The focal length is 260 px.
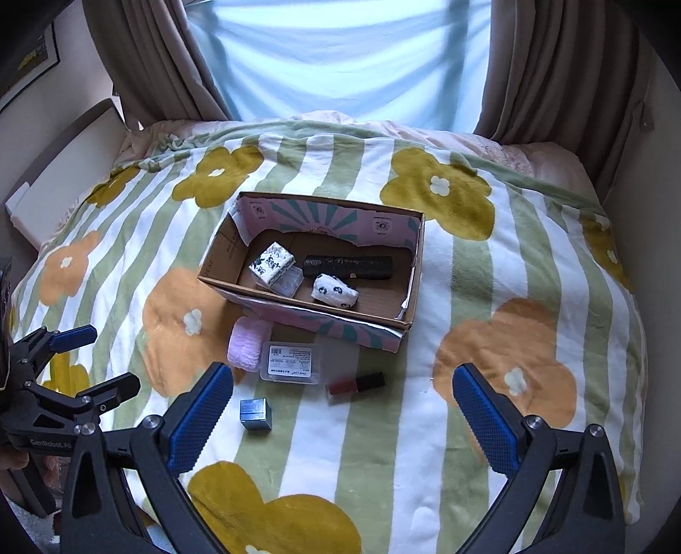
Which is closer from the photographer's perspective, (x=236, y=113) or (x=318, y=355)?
(x=318, y=355)

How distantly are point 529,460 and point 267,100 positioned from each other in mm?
1220

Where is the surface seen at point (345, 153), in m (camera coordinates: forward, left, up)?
(0.581, -0.011, 0.341)

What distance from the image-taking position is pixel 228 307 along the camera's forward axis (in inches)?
17.22

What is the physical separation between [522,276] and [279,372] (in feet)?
1.37

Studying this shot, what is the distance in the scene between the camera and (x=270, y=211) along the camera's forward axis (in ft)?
1.43

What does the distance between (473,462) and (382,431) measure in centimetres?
14.1

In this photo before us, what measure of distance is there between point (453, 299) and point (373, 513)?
34.3 centimetres

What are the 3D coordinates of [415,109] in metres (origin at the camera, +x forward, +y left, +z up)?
(0.787, -0.285, 0.692)

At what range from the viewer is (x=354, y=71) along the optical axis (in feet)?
2.32

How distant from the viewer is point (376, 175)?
537mm

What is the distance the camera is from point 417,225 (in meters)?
0.37

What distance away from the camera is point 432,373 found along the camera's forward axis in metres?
0.37

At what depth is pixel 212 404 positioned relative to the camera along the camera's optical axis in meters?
0.09

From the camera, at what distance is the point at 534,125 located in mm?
526

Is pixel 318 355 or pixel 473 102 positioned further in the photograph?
pixel 473 102

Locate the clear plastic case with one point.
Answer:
[292,362]
